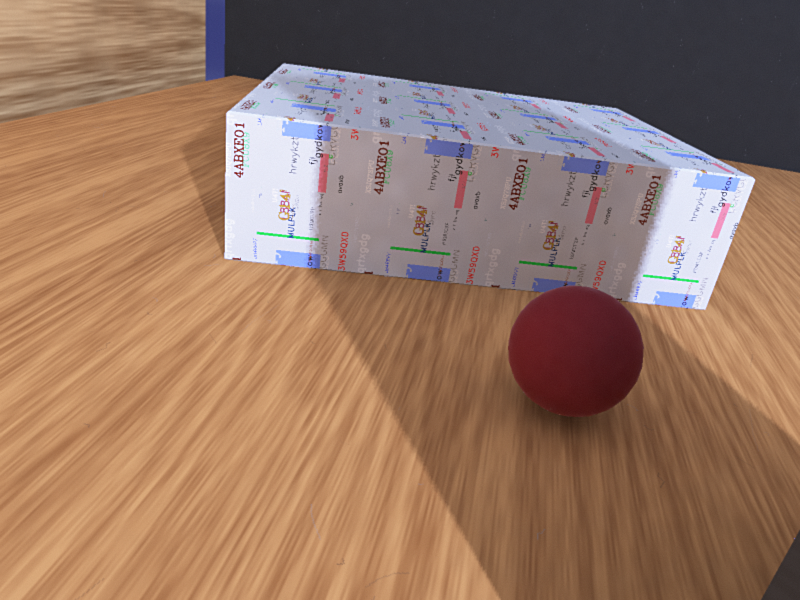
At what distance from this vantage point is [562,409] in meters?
0.184

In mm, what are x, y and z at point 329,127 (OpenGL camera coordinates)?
(-27, 67, -245)

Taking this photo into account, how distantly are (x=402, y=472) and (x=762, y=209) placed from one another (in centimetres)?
42.8

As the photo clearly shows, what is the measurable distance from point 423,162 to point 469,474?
132mm

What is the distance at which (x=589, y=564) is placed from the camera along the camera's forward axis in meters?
0.145

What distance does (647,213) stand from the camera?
26.5 cm

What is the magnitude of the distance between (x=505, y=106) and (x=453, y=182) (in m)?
0.115

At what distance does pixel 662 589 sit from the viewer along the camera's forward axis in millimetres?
142

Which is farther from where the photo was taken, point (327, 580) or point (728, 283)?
point (728, 283)

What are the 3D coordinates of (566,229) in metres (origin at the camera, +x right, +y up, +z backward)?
(0.070, 0.030, -0.267)

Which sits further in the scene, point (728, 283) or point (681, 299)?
point (728, 283)

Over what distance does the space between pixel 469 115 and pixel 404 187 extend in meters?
0.073

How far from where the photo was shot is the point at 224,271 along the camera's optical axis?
0.258 m

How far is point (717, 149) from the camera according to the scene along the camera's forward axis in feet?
2.114

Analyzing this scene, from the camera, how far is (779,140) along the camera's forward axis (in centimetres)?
62.9

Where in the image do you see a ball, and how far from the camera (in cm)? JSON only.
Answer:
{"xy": [575, 351], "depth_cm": 17.5}

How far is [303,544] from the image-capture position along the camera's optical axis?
140 mm

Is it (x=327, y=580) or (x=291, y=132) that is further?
(x=291, y=132)
